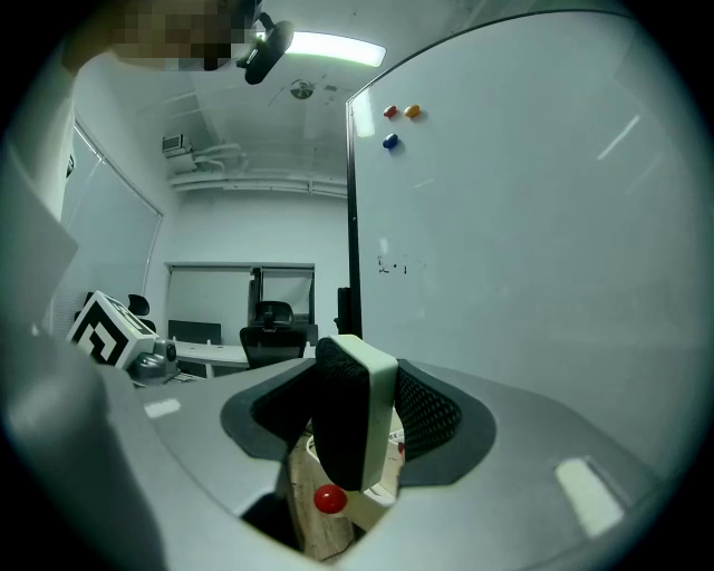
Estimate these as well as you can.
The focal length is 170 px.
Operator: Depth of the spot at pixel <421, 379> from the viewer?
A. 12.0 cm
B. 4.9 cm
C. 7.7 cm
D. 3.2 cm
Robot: C
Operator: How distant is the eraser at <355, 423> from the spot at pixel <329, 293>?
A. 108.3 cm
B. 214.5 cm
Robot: B
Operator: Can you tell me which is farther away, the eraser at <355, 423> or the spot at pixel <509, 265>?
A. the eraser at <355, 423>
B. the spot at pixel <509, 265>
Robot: B
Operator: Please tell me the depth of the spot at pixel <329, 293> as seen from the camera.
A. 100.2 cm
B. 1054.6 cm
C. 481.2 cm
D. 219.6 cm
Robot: D
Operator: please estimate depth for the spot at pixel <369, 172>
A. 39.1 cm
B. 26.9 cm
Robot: B
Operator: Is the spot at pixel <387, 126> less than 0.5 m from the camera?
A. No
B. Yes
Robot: B
